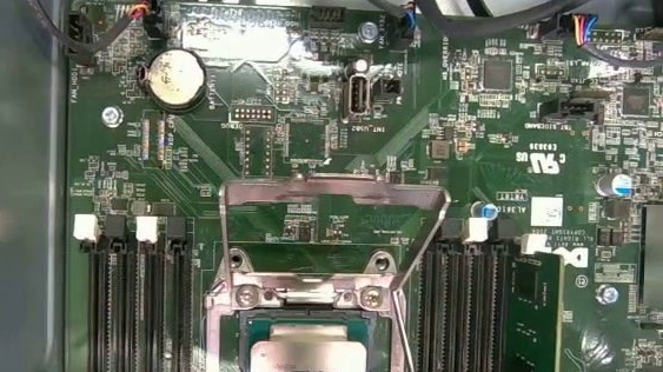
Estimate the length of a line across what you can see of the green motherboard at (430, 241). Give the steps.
Actual size ≈ 22.7 cm
Opposite edges: (68, 241), (643, 241)
Size in pixels = 643 - 68 = 575 px
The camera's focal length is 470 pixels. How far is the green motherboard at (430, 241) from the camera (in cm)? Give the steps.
Distance from the camera = focal length · actual size / size in pixels = 470 · 22.7 / 575 = 18.6 cm
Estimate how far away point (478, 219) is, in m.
0.16
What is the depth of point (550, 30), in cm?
17.8
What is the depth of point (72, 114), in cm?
17.2
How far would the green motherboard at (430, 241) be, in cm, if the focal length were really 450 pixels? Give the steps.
Distance from the camera = focal length · actual size / size in pixels = 450 · 22.7 / 575 = 17.8 cm
